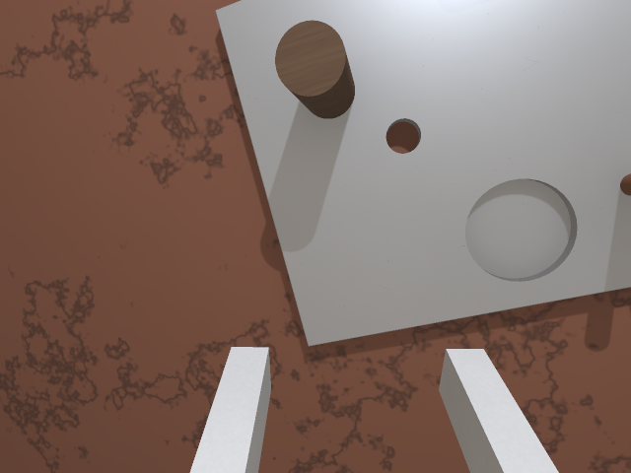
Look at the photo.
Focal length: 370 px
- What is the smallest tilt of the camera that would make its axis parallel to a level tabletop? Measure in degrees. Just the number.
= 77
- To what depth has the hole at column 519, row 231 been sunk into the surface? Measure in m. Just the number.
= 0.006
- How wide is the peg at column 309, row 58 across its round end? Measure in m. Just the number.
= 0.026
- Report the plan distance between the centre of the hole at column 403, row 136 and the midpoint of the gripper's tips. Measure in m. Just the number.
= 0.073
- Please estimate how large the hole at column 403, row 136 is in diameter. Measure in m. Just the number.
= 0.016
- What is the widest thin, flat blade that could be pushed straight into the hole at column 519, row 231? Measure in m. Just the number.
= 0.049
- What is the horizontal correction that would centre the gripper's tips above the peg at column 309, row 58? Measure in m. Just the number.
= 0.095
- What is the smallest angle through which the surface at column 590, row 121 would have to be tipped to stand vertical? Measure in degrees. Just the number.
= 90
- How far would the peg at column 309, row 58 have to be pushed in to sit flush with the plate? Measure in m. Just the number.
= 0.051
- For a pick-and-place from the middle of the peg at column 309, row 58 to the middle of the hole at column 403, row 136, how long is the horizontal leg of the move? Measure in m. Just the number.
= 0.042
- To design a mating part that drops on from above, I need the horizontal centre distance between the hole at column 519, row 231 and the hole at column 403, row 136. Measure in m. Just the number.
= 0.071
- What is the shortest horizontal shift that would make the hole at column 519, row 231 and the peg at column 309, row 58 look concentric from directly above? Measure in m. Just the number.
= 0.114
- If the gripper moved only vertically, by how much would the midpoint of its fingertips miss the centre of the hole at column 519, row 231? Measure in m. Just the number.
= 0.076
